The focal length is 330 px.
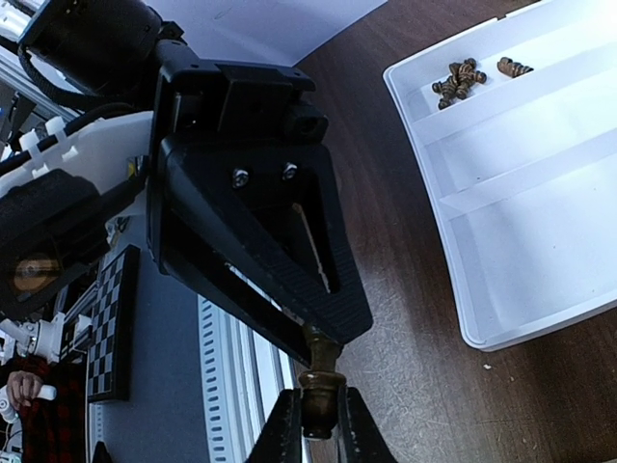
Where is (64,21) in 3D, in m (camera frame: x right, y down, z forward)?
(-0.107, -0.089, 0.092)

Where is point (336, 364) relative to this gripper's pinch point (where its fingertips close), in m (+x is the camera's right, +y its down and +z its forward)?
(0.017, 0.055, 0.157)

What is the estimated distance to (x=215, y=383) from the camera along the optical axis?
0.314 metres

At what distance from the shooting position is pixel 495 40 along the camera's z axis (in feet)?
0.833

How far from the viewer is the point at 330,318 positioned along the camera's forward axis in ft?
0.331

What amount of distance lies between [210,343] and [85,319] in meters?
0.509

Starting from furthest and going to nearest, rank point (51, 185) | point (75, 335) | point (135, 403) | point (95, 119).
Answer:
point (75, 335) → point (135, 403) → point (95, 119) → point (51, 185)

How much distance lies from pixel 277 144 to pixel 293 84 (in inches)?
0.96

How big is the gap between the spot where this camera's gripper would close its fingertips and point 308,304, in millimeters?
32

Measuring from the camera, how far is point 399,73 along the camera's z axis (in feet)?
0.976

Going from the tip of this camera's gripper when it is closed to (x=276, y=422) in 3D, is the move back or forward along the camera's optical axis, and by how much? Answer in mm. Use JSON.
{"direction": "back", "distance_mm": 20}

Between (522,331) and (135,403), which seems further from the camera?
(135,403)

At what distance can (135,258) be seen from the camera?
543mm

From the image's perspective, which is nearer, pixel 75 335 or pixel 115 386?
pixel 115 386

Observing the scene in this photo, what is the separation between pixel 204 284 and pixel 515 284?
191mm

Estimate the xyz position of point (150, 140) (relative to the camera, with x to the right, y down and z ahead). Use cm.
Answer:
(-6.1, -3.3, 10.9)

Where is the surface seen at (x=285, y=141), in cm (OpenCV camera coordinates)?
(-1.1, -3.5, 12.6)

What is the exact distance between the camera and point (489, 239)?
0.213 metres

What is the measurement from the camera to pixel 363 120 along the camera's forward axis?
1.146ft

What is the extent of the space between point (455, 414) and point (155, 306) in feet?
1.416

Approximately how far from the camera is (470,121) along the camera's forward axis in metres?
0.252

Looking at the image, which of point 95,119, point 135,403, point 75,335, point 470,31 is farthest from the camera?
point 75,335

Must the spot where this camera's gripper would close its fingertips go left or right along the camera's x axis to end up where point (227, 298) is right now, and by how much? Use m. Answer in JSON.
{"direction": "left", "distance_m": 0.033}

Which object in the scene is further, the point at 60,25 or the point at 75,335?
the point at 75,335

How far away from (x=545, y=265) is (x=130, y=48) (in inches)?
10.71

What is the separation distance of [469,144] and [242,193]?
21.8 cm

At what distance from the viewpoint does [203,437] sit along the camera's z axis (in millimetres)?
291
